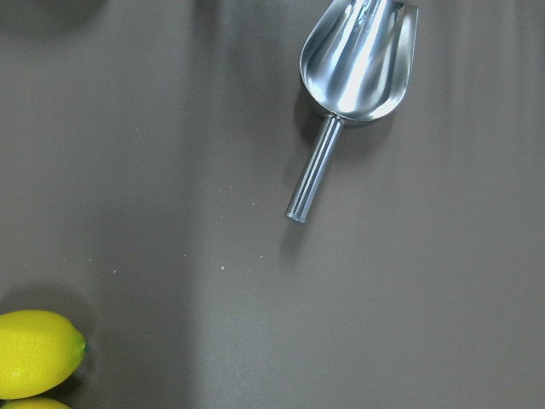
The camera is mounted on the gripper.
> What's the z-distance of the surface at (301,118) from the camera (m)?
0.378 m
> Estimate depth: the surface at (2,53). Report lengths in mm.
361 mm
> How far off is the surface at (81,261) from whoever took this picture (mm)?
360 mm
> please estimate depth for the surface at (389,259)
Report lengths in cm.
38.1 cm
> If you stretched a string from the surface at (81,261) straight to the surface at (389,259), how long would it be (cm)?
28.9 cm
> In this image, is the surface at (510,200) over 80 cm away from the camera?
no
